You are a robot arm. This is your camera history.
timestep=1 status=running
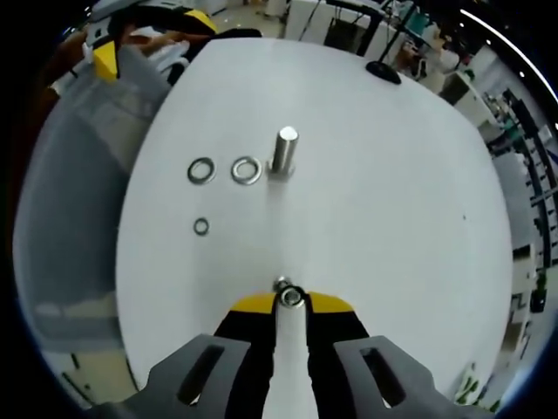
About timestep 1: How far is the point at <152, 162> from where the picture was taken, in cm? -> 19 cm
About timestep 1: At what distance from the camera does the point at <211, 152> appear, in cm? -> 21 cm
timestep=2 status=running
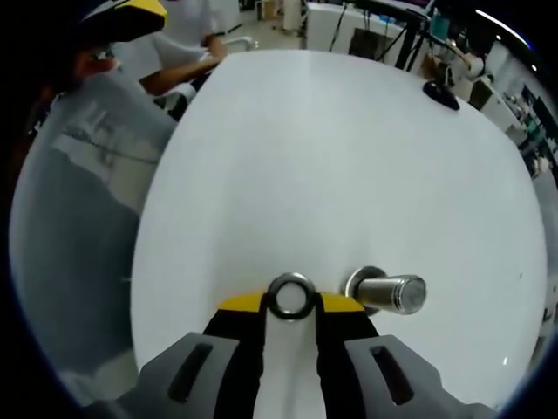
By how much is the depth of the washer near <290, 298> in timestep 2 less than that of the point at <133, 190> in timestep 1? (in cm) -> 6 cm
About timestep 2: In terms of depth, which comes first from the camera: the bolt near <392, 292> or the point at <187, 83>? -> The bolt near <392, 292>
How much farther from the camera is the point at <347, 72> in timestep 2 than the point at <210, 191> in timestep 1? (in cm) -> 5 cm
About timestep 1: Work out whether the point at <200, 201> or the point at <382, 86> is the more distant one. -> The point at <382, 86>
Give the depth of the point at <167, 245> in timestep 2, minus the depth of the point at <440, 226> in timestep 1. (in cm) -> -9 cm
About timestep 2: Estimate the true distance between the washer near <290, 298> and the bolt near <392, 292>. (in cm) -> 8 cm
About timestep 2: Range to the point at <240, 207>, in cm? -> 15 cm
